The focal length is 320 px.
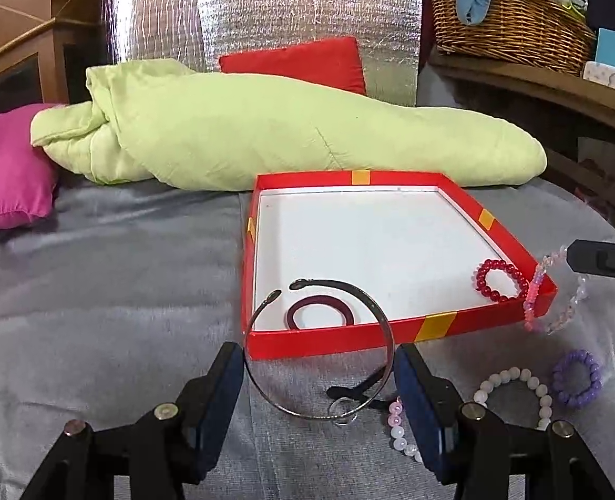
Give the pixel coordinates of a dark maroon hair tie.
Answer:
(319, 314)

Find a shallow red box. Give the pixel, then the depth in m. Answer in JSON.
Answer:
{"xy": [440, 327], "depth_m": 0.217}

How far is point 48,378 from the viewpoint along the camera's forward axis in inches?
7.42

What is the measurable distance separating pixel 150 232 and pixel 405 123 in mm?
376

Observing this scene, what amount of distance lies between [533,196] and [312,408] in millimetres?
518

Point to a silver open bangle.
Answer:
(387, 327)

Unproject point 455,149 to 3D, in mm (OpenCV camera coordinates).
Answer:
(219, -152, 427)

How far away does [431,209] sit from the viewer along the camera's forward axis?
1.292 ft

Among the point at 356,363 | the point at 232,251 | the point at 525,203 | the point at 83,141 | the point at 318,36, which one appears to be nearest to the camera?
the point at 356,363

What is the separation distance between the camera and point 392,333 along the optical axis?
21.2cm

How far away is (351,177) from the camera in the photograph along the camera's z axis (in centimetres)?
43.0

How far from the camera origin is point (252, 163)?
41.5cm

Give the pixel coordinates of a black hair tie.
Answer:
(358, 393)

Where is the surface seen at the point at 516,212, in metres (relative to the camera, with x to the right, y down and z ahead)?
(0.315, -0.061, 0.413)

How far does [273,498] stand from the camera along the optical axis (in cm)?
13.6

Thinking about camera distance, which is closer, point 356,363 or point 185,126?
point 356,363

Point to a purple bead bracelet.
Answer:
(576, 377)

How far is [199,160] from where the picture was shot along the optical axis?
1.314 ft

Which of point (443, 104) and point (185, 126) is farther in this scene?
point (443, 104)

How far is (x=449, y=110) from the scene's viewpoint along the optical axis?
21.68 inches

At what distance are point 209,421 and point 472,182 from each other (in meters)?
0.50

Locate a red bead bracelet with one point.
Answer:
[500, 279]

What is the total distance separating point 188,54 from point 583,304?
108.4cm
